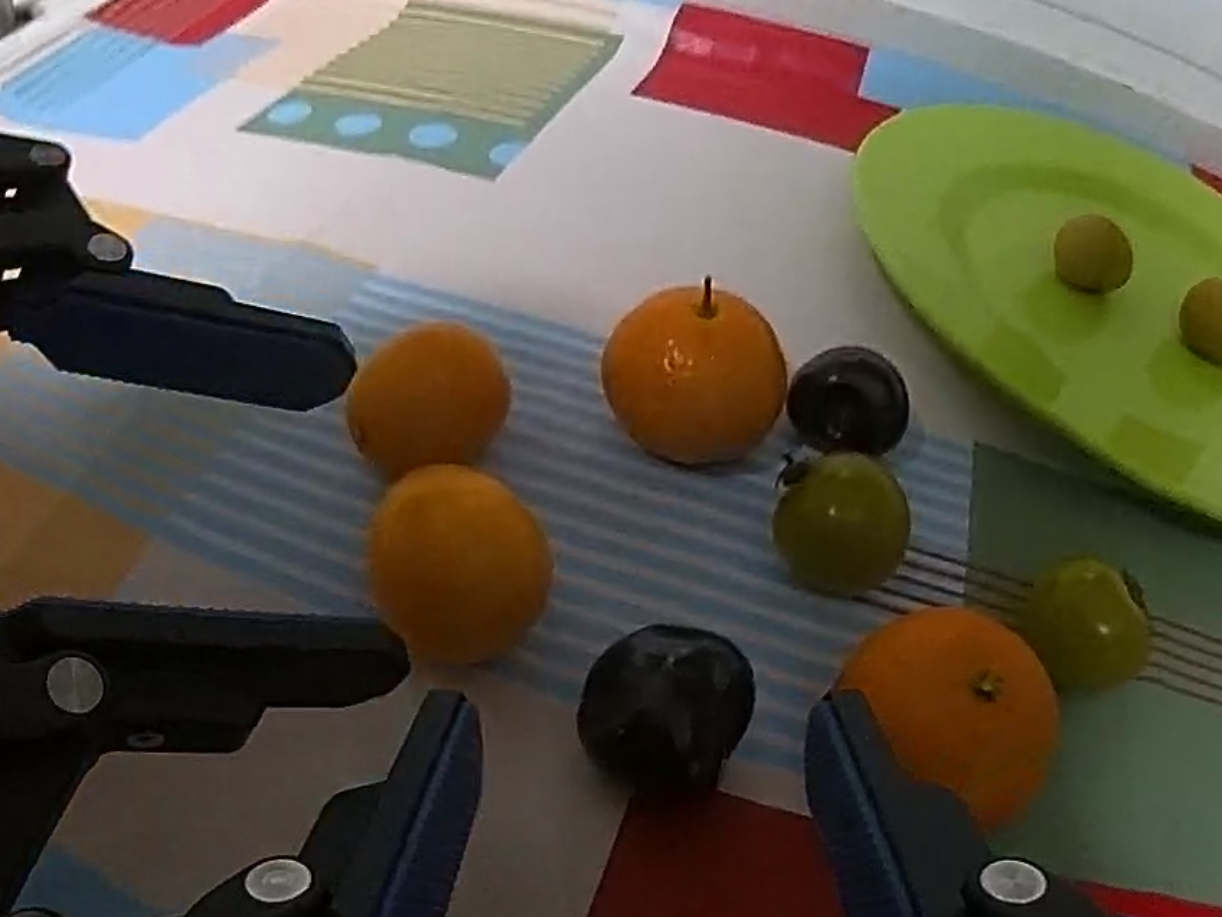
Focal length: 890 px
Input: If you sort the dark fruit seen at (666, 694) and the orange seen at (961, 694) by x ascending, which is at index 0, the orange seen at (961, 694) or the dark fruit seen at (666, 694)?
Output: The dark fruit
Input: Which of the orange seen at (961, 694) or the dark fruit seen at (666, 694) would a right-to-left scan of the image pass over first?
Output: The orange
